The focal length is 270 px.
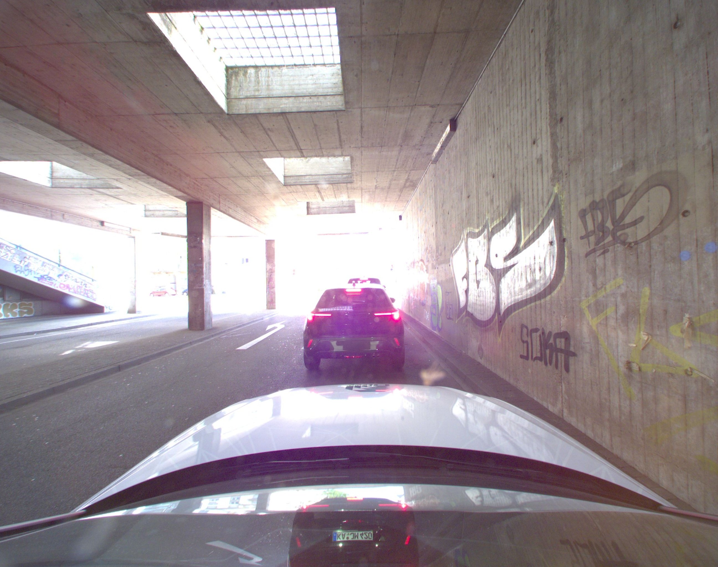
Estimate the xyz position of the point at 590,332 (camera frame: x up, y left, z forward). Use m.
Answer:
(-0.45, -2.05, 2.42)

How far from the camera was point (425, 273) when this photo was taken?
28.7 feet

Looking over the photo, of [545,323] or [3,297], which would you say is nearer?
[545,323]

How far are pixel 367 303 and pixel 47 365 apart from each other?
5.99 metres

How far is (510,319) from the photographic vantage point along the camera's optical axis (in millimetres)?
3732

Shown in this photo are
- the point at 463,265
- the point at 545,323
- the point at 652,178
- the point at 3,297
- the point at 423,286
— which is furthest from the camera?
the point at 3,297

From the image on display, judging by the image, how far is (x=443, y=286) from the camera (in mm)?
6795

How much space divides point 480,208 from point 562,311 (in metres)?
2.42

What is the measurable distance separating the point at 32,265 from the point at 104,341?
934 cm

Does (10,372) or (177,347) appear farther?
(177,347)

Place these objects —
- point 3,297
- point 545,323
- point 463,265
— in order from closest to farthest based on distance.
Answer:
point 545,323 < point 463,265 < point 3,297

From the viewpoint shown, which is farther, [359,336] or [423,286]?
[423,286]

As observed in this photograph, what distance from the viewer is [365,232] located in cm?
1767

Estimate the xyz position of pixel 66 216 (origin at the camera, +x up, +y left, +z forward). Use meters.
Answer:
(2.91, 13.34, 12.02)

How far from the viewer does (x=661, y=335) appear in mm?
1855

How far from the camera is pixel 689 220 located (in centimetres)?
169

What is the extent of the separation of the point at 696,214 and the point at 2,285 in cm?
2166

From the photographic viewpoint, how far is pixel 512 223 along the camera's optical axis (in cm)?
362

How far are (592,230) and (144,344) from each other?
865 centimetres

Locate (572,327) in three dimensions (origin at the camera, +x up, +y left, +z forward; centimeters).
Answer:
(-43, -203, 261)

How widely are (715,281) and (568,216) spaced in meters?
1.28

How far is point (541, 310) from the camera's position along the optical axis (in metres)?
3.07

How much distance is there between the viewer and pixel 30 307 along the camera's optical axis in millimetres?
13612
